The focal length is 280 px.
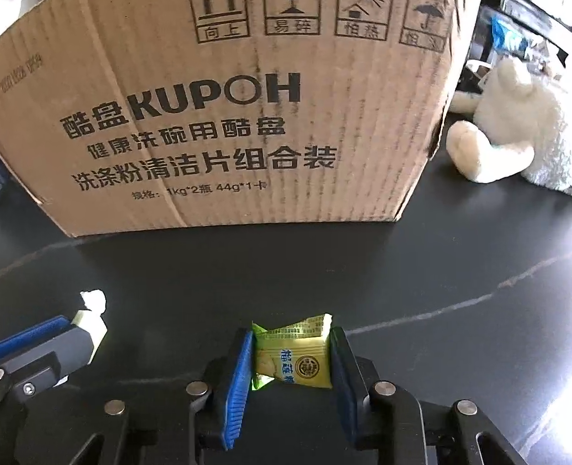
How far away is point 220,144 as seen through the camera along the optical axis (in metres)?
0.111

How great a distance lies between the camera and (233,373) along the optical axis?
82 millimetres

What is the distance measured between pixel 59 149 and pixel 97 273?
8.4cm

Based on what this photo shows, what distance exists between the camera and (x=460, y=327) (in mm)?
122

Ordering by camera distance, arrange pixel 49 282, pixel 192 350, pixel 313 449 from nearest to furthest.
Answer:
pixel 313 449 → pixel 192 350 → pixel 49 282

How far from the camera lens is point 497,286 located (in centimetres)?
13.4

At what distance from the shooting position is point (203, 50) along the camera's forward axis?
7.5 cm

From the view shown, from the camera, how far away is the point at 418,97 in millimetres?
89

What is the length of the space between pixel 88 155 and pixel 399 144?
0.466ft

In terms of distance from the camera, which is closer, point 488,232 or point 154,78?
point 154,78

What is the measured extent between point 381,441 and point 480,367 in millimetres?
92

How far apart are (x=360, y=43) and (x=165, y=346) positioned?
0.153 metres

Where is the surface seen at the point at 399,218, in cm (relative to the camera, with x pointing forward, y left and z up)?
(16.4, -7.0, 1.0)

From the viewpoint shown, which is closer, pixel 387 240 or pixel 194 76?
pixel 194 76

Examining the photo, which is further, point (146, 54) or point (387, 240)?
point (387, 240)

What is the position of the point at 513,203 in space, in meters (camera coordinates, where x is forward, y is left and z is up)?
(0.174, -0.185, 0.029)

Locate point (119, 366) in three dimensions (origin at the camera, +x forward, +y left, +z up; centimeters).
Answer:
(11.6, 8.8, -6.8)

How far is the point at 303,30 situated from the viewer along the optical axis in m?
0.071

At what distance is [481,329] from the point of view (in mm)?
120

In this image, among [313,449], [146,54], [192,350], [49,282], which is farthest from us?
[49,282]

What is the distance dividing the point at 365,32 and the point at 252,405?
0.150 m

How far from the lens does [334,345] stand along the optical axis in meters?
0.099

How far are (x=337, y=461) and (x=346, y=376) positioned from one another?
0.053 metres
